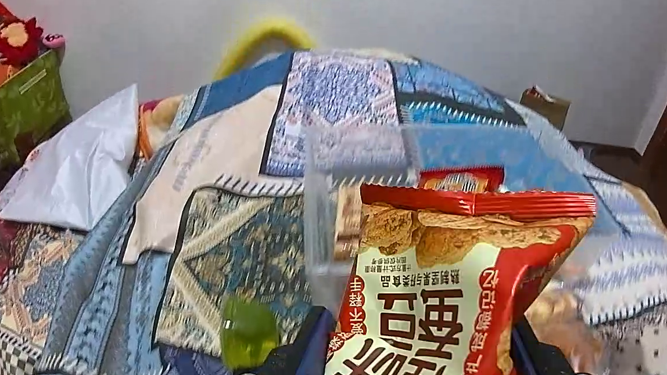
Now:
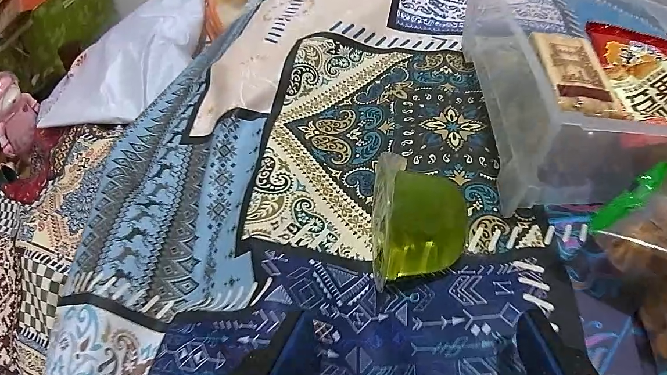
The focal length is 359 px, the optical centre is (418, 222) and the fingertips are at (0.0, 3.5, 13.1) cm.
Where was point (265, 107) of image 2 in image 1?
[170, 247]
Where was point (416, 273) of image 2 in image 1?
[245, 366]
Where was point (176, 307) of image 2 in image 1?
out of view
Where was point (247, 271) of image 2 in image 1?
[157, 361]
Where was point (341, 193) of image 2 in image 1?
[215, 312]
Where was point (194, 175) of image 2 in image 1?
[126, 292]
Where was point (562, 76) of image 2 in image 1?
[344, 226]
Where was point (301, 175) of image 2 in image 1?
[191, 299]
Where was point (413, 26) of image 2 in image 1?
[279, 172]
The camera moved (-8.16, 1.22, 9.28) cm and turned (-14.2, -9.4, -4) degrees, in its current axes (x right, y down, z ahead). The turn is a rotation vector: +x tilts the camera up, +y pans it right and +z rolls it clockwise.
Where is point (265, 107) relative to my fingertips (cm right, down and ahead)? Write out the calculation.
In image 1: (170, 247)
Lens distortion: too large to triangulate
Depth: about 21.4 cm
Right of the camera: about -10.1 cm
Down from the camera: about -7.6 cm
Offset = (right, down, depth) - fingertips = (-10.1, -7.6, 21.4) - (0.0, 3.5, 13.1) = (-10.1, -11.1, 8.3) cm
Would closing now pinch that exact spot? no
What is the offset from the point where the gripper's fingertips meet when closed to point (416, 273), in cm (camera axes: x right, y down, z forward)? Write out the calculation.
In image 1: (245, 366)
Lens distortion: too large to triangulate
Depth: about 15.3 cm
Right of the camera = (x - centre x) * depth / focal length = (416 - 418) * 15.3 / 359 = -0.1 cm
Down from the camera = (y - centre y) * depth / focal length = (273 - 222) * 15.3 / 359 = 2.2 cm
Offset = (right, down, depth) - fingertips = (-0.1, 2.2, 15.3) - (0.0, 3.5, 13.1) = (-0.1, -1.3, 2.2) cm
Would closing now pinch that exact spot? no
